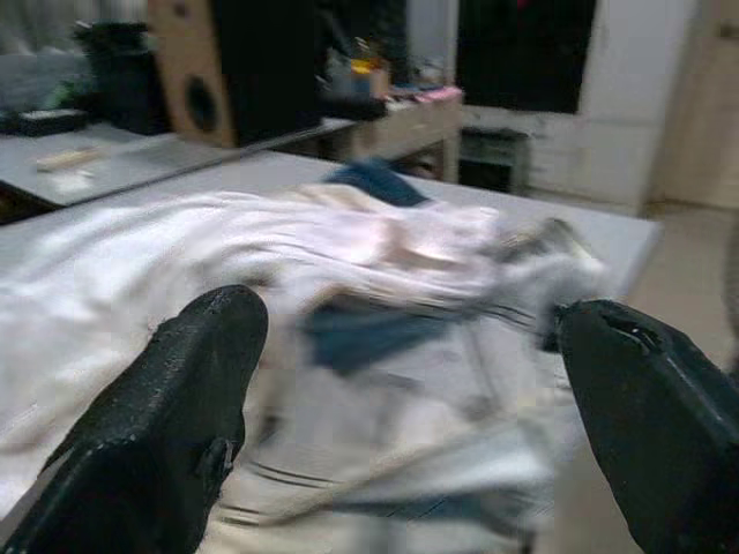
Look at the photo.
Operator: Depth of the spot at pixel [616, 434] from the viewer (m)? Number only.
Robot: 0.079
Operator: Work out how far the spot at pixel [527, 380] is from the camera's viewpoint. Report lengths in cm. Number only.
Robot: 30.7
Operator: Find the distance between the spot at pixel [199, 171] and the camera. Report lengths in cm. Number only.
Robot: 85.1
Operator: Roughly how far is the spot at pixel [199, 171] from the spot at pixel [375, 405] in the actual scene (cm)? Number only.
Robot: 72.9
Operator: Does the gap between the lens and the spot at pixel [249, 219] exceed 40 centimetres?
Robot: nope
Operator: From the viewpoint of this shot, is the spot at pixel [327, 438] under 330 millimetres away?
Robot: yep
